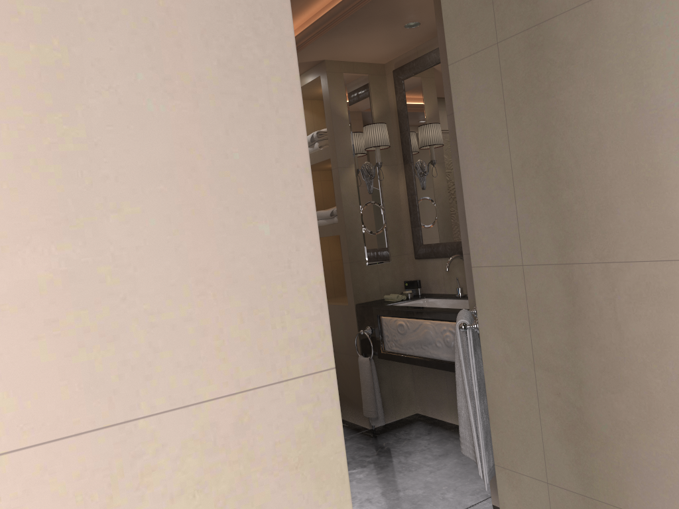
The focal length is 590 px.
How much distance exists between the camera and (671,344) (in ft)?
4.41

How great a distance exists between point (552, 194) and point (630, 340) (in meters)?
0.42

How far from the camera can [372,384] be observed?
3749 mm

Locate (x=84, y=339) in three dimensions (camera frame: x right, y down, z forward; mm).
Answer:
(-220, 73, 507)

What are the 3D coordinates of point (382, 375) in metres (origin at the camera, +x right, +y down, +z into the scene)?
(0.30, 0.83, 4.05)

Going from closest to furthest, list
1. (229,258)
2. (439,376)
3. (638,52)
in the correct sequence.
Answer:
(229,258) → (638,52) → (439,376)

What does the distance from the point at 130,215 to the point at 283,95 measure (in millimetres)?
205

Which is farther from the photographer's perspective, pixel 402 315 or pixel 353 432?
pixel 353 432

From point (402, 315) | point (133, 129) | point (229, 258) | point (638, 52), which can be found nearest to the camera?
point (133, 129)

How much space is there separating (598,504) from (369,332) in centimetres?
232

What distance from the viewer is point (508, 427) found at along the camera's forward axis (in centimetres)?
180

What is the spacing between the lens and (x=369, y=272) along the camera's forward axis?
158 inches

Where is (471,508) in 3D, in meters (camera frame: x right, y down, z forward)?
(0.60, 1.17, 2.70)

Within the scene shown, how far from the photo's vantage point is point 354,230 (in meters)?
3.97

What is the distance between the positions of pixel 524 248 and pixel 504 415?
20.9 inches

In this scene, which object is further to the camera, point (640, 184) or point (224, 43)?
point (640, 184)

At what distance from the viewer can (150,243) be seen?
54 centimetres

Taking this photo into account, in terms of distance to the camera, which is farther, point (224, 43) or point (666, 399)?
point (666, 399)

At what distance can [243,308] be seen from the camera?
0.58 m

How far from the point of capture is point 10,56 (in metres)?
0.49

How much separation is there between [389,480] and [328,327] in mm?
2726

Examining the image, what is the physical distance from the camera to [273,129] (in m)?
0.61

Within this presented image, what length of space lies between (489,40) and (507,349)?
90cm
